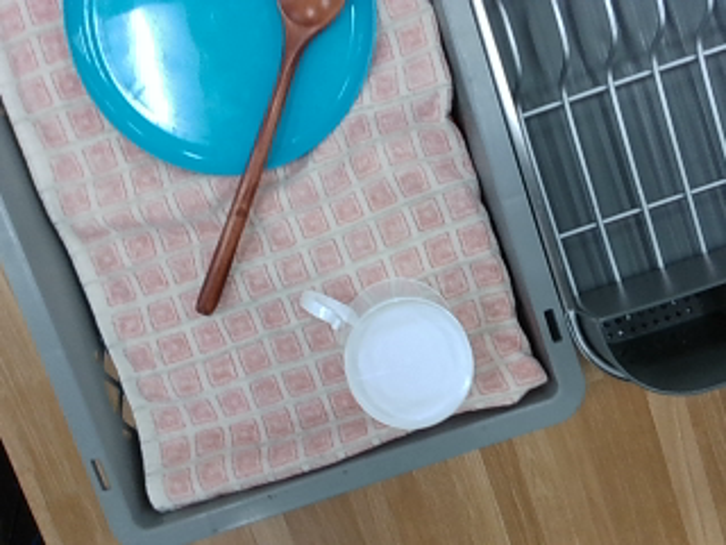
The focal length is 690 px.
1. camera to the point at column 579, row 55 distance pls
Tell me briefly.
Around 46.7 centimeters.
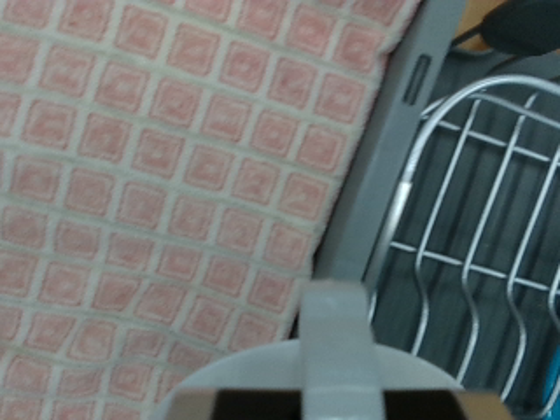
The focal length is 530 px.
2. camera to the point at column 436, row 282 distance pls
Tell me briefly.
Around 33.7 centimeters.
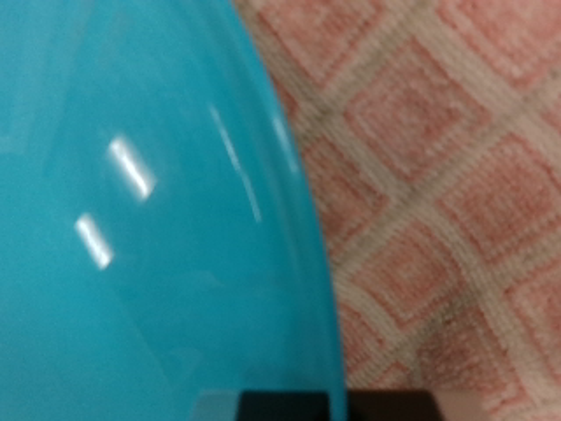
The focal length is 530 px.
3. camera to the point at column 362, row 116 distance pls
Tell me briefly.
Around 9.2 centimeters.
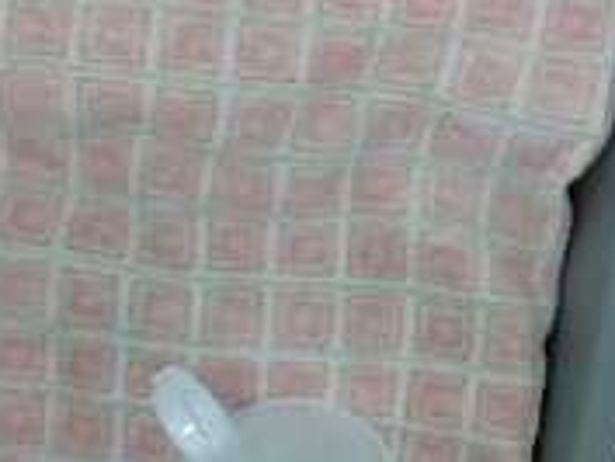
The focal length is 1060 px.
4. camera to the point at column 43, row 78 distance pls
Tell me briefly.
Around 31.5 centimeters.
